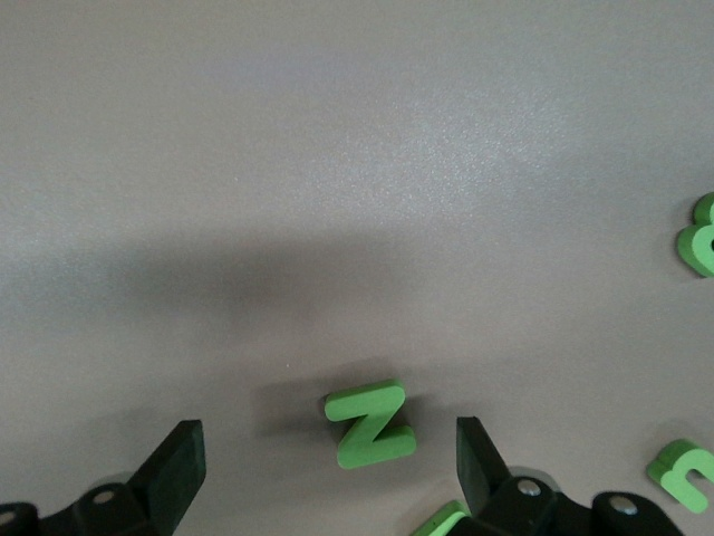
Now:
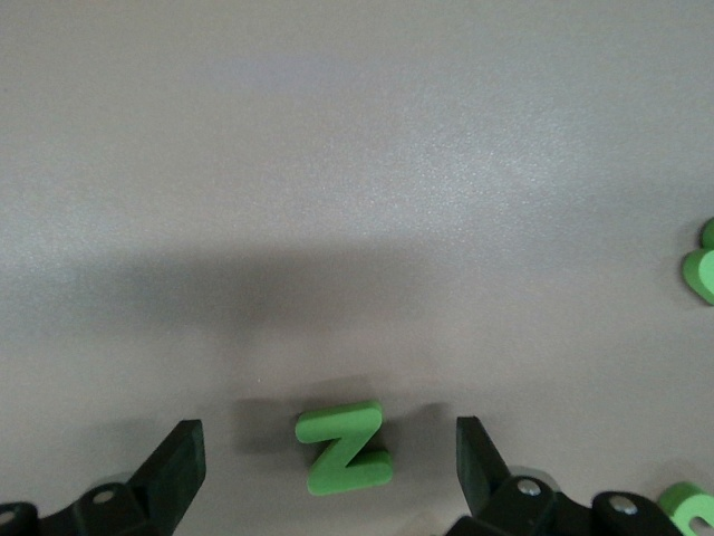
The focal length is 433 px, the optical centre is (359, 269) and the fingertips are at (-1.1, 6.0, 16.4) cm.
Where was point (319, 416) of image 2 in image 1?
[346, 395]
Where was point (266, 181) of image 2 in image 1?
[286, 176]
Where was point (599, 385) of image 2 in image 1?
[602, 355]
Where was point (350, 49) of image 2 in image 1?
[362, 47]
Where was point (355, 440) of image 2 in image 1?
[380, 416]
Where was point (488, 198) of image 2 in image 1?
[496, 185]
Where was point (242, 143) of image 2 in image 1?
[262, 141]
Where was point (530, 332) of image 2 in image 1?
[538, 309]
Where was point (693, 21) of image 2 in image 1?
[684, 11]
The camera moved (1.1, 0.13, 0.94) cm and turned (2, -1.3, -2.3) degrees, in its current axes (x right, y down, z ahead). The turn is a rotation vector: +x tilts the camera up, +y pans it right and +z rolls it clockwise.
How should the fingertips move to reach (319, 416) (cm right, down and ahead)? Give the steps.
Same point in image 1: (346, 395)
Lens distortion: small
Corrected for the turn = (346, 395) rotated by (-2, 1.3, 2.3) degrees = (350, 411)
Disparity in x = 350 - 319 = 31 px
Pixels from centre = 350 - 359 = -9 px
Depth = (focal length * move right - pixels from centre * move ahead) / disparity = (433 * 1.1 - (-9) * 0.94) / 31 = (476.3 - (-8.46)) / 31 = 484.76 / 31 = 15.6 cm
Right of the camera = (x - centre x) * depth / focal length = (319 - 359) * 15.6 / 433 = -1.4 cm
Down from the camera = (y - centre y) * depth / focal length = (416 - 269) * 15.6 / 433 = 5.3 cm
Offset = (right, down, depth) - fingertips = (-1.4, 5.3, 15.6) - (-1.1, 6.0, 16.4) = (-0.3, -0.7, -0.8) cm
If I closed now, would that point be between the fingertips? yes
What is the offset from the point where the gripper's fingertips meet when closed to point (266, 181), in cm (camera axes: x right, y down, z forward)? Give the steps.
Same point in image 1: (286, 176)
Lens distortion: small
Corrected for the turn = (286, 176) rotated by (-2, 1.3, 2.3) degrees = (300, 189)
Disparity in x = 300 - 266 = 34 px
Pixels from centre = 300 - 359 = -59 px
Depth = (focal length * move right - pixels from centre * move ahead) / disparity = (433 * 1.1 - (-59) * 0.94) / 34 = (476.3 - (-55.46)) / 34 = 531.76 / 34 = 15.6 cm
Right of the camera = (x - centre x) * depth / focal length = (266 - 359) * 15.6 / 433 = -3.4 cm
Down from the camera = (y - centre y) * depth / focal length = (181 - 269) * 15.6 / 433 = -3.2 cm
Offset = (right, down, depth) - fingertips = (-3.4, -3.2, 15.6) - (-1.1, 6.0, 16.4) = (-2.3, -9.2, -0.8) cm
If I closed now, would that point be between the fingertips? no
